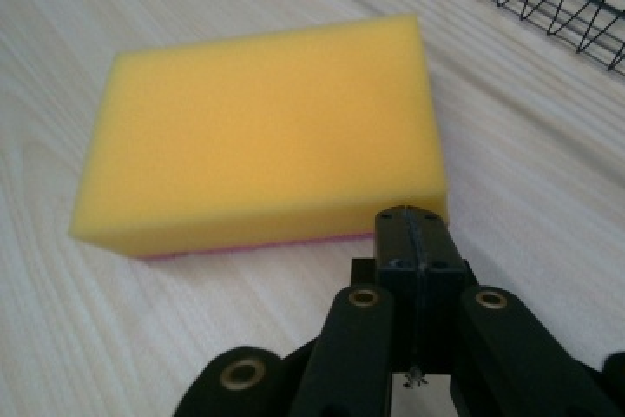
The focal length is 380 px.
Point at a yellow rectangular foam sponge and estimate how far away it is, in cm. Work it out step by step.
Position in the image: (264, 139)
Opposite edges: (85, 164), (433, 117)
Apparent span = √((433 − 85)² + (164 − 117)²) = 351 px
Real span ≈ 10.7 cm
Depth = focal length × real span / apparent span = 380 × 10.7 / 351 = 11.6 cm
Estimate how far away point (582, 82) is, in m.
0.143
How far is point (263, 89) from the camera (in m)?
0.120
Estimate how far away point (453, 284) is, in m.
0.075
